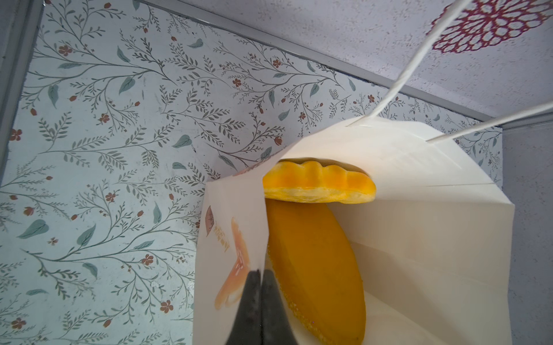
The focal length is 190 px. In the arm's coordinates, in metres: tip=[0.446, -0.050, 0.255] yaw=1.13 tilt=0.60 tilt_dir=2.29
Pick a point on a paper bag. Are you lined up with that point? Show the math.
Paper bag: at (423, 175)
Going straight down, the gripper lands at: (220, 214)
Gap right in the picture ≈ 0.134 m
Gap up in the picture ≈ 0.051 m
Picture right, in the arm's axes = (cos(yaw), sin(yaw)) = (cos(1.13), sin(1.13)) = (0.427, 0.904)
Picture up, in the arm's axes = (-sin(yaw), cos(yaw)) = (-0.904, 0.427)
Move = gap right × picture right + gap up × picture up = 0.134 × (0.427, 0.904) + 0.051 × (-0.904, 0.427) = (0.011, 0.143) m
Target = tip + move = (0.446, -0.050) + (0.011, 0.143) = (0.457, 0.093) m
Length of the move = √(0.011² + 0.143²) = 0.143 m
Lined up (within 0.02 m)? 0.143 ≥ 0.02, so no
